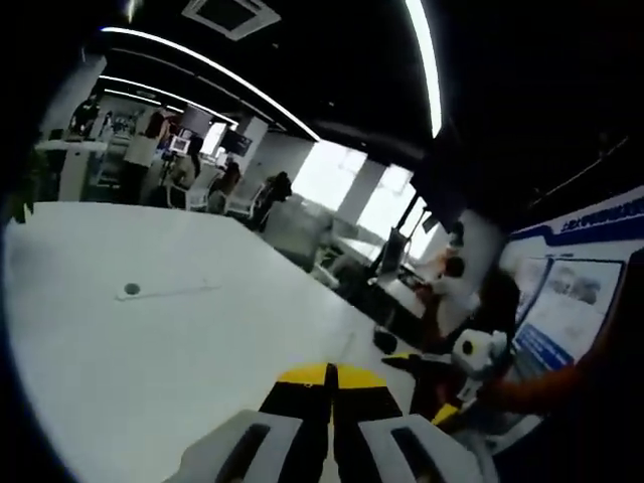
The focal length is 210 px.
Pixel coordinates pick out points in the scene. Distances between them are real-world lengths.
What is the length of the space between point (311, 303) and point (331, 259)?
5.780 ft

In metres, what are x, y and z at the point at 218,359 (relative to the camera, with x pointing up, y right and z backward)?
(-0.173, -0.202, -0.311)

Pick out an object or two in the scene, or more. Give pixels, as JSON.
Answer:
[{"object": "table", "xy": [151, 341]}]

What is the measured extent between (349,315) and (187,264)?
1.828 ft

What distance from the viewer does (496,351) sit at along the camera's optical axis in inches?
9.09

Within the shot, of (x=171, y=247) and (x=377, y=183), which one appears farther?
(x=377, y=183)

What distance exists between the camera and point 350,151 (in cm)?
489.0

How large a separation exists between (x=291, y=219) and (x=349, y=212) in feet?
11.78

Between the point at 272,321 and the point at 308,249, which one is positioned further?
the point at 308,249

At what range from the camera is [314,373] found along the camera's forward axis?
0.299 ft

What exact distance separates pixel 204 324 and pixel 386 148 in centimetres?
473.5

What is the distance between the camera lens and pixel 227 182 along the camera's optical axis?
2720mm

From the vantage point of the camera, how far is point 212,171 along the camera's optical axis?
2146 millimetres

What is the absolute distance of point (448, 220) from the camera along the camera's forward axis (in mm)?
1006

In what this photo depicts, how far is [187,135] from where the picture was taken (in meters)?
2.15

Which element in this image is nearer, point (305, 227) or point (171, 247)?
point (171, 247)

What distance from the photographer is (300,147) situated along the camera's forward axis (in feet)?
17.02

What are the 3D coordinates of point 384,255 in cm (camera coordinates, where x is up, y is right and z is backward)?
(3.0, 22.1, -89.0)
